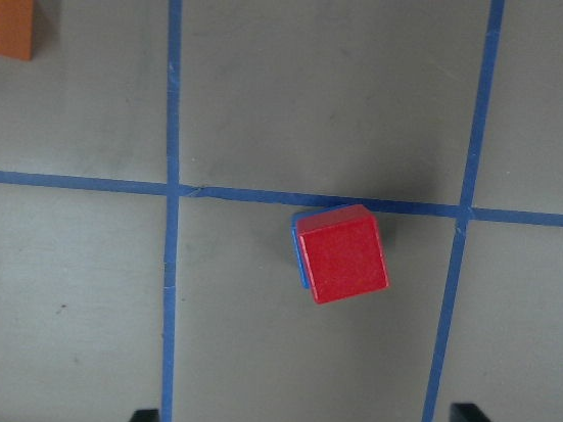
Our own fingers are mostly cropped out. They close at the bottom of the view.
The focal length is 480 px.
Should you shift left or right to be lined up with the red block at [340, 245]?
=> right
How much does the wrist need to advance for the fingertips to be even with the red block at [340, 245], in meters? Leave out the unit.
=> 0.144
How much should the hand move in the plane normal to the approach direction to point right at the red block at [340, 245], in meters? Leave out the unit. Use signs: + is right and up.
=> 0.034, 0.042
